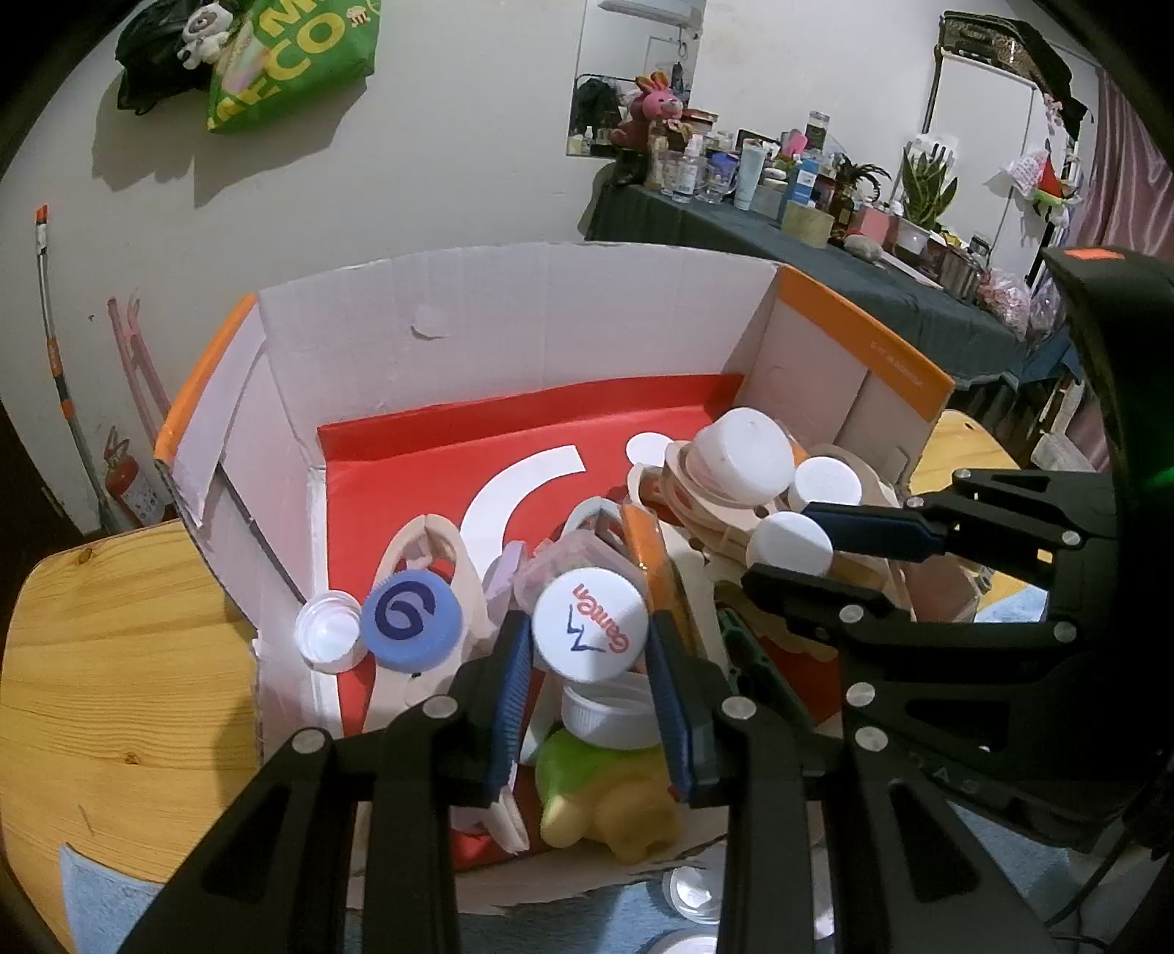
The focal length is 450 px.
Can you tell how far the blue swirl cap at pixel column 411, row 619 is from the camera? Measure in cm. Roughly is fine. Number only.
12
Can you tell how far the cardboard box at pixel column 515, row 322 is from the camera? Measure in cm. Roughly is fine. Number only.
20
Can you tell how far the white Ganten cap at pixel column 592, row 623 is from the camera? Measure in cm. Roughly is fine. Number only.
11
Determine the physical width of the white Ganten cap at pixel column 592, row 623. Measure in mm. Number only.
30
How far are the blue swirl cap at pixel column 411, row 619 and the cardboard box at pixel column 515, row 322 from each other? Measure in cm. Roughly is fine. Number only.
15
